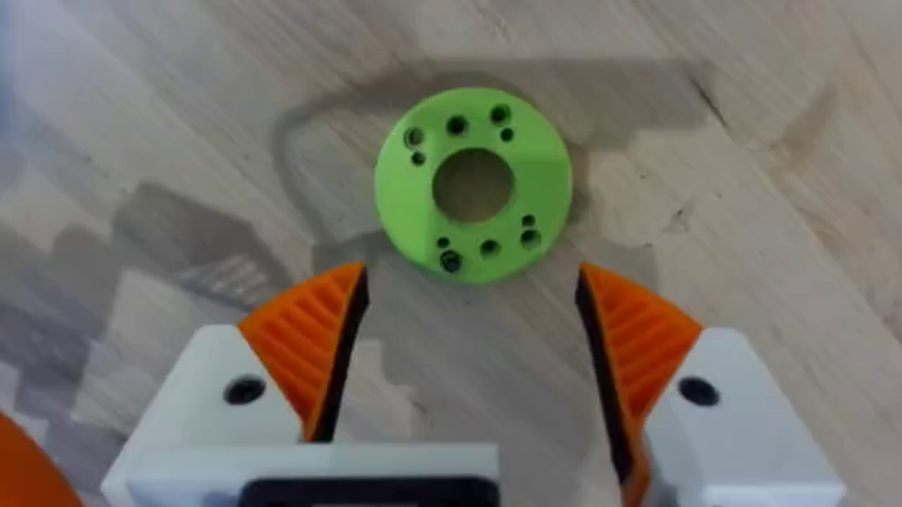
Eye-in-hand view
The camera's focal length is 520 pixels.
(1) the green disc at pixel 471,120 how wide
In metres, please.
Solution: Close to 0.088 meters.
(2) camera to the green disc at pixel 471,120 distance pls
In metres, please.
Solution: That's 0.221 meters.
